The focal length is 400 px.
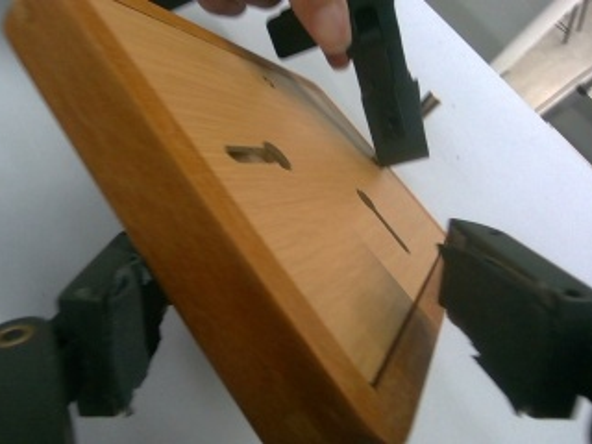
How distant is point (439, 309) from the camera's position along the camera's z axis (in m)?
0.125

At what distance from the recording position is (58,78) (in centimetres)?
6.7

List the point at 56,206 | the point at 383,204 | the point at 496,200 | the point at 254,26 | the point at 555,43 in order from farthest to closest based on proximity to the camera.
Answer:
the point at 555,43 > the point at 496,200 > the point at 254,26 > the point at 383,204 > the point at 56,206

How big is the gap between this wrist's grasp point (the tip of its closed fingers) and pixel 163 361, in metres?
0.068

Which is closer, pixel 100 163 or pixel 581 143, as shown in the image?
pixel 100 163

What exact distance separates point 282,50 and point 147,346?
211mm

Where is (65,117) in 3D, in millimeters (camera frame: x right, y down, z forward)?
(-41, -18, 68)

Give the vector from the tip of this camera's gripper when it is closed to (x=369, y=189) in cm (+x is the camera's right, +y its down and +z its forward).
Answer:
(2.8, -2.0, 5.7)

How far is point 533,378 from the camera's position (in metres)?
0.072

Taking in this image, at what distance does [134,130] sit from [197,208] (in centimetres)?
1.7

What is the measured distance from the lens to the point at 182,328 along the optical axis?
0.142 metres

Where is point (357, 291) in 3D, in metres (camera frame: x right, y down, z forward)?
(0.013, 0.014, 0.084)

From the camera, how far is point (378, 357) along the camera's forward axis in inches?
3.06

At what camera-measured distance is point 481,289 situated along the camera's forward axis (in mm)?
86

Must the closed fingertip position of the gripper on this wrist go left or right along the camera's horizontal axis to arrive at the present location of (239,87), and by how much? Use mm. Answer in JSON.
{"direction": "left", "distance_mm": 18}

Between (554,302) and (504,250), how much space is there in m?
0.017

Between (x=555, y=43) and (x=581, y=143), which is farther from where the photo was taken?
(x=555, y=43)

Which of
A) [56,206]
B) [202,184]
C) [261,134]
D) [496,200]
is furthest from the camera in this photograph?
[496,200]

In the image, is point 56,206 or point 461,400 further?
point 461,400

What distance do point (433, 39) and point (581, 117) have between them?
139.9cm

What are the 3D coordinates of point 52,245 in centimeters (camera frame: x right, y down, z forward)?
(-8.7, 0.8, 13.8)

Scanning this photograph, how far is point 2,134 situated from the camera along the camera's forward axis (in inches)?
5.87

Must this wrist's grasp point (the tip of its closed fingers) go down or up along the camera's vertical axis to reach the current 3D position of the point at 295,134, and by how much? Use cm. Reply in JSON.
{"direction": "up", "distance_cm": 3.6}

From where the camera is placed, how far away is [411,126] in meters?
0.186

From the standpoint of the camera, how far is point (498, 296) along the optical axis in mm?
81

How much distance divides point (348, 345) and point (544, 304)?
3.3 cm

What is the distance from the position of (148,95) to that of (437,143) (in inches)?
10.37
